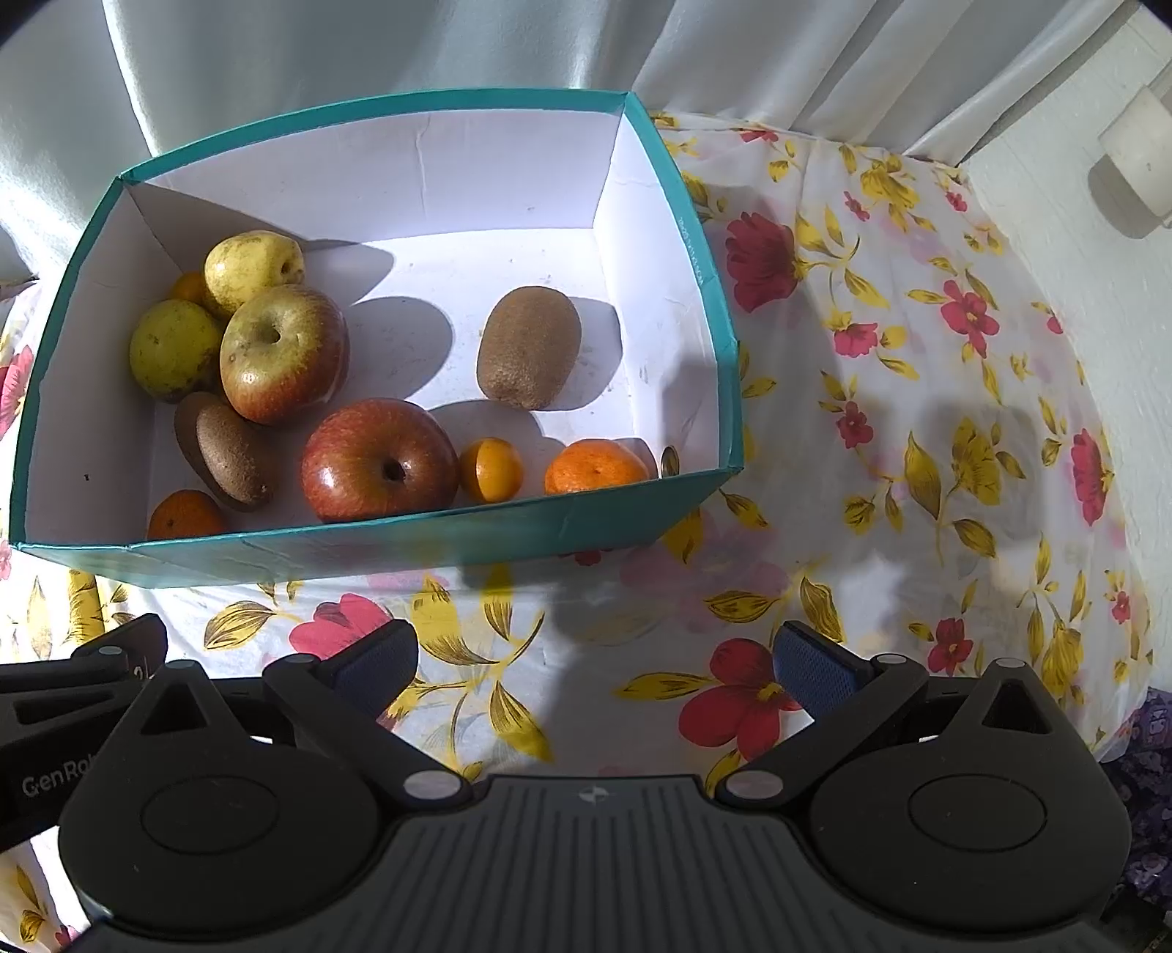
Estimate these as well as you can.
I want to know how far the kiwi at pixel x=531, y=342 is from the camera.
9.8 inches
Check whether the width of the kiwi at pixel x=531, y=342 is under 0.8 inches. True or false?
False
